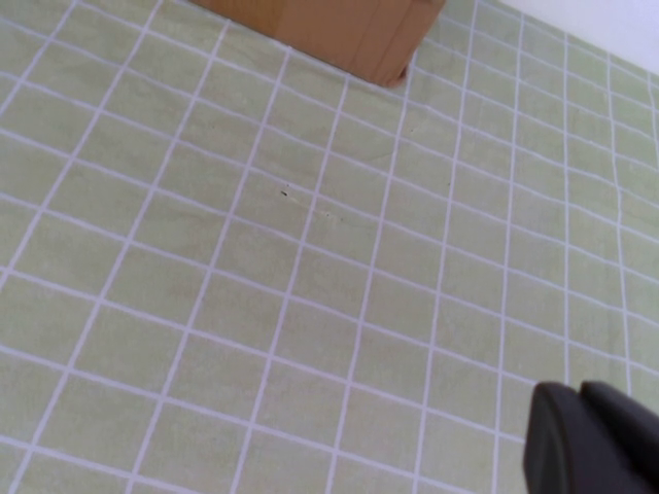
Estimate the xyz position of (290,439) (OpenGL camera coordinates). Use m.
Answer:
(-0.020, -0.099, -0.347)

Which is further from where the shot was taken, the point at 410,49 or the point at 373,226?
the point at 410,49

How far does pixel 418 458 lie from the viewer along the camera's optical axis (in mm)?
368

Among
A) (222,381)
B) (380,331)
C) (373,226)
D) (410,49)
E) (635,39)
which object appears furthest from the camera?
(635,39)

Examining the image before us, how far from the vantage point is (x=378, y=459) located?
35.9cm

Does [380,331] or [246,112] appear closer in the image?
[380,331]

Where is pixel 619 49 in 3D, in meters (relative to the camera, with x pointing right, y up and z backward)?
(0.295, 0.214, -0.638)

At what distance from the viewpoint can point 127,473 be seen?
312 mm

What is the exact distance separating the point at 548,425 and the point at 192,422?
259 mm

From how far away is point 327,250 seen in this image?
0.413 metres

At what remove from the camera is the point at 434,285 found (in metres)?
0.429

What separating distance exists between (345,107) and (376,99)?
0.102ft

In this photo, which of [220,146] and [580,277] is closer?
[220,146]

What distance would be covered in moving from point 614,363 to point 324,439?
0.230 meters

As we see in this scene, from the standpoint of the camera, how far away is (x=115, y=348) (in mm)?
338

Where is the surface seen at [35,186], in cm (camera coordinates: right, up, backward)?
(-16.9, 4.3, -36.5)

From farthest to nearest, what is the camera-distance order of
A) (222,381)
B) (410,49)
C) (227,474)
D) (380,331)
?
1. (410,49)
2. (380,331)
3. (222,381)
4. (227,474)

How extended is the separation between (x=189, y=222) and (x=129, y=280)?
54mm

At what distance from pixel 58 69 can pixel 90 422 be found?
0.231m

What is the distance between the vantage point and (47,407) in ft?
1.031

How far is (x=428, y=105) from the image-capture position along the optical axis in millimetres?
513

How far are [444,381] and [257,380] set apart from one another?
0.397ft

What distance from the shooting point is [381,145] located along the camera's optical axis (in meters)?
0.473
